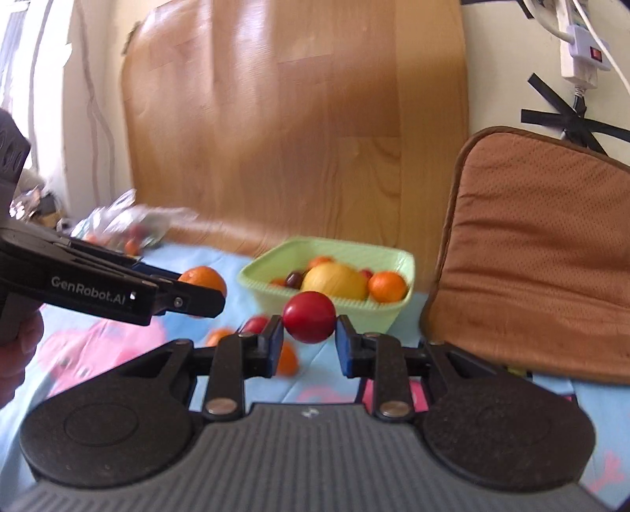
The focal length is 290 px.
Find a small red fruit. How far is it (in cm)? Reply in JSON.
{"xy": [309, 322], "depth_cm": 13.6}
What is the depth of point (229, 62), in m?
0.419
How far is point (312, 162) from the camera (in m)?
0.425
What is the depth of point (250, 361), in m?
0.091
